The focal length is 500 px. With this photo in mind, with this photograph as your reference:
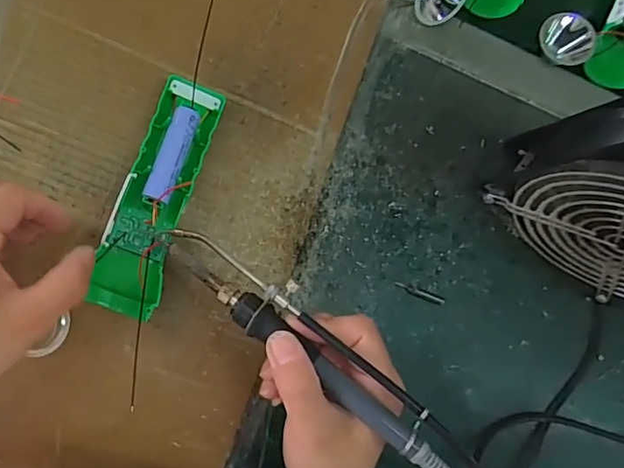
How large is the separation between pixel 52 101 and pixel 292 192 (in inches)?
6.96

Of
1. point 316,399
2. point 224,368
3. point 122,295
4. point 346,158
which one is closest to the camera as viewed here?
point 316,399

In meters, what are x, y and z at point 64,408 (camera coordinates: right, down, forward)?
(-0.160, 0.114, 0.297)

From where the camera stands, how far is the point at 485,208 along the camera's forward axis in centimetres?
41.3

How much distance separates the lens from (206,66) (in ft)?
1.117

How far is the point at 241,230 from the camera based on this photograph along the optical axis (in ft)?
1.138

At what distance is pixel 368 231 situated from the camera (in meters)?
0.387

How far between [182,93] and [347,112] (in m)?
0.124

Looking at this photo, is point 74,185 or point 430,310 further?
point 430,310

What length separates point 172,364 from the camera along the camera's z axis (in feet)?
1.066

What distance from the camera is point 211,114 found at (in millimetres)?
332

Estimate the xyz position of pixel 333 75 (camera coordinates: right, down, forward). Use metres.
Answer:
(0.013, -0.116, 0.372)

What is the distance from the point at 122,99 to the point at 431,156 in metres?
0.234

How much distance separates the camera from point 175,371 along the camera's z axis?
32.5 cm

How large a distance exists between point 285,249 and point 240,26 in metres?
0.162

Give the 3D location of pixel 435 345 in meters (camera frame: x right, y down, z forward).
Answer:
(0.088, 0.083, 0.399)

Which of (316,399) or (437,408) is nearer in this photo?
(316,399)

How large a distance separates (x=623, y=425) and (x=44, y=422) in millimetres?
421

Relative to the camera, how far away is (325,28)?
0.370 m

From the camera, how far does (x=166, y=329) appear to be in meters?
0.325

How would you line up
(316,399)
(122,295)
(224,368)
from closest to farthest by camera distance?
(316,399), (122,295), (224,368)

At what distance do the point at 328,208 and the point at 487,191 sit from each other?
0.118 m

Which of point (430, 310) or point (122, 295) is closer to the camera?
point (122, 295)
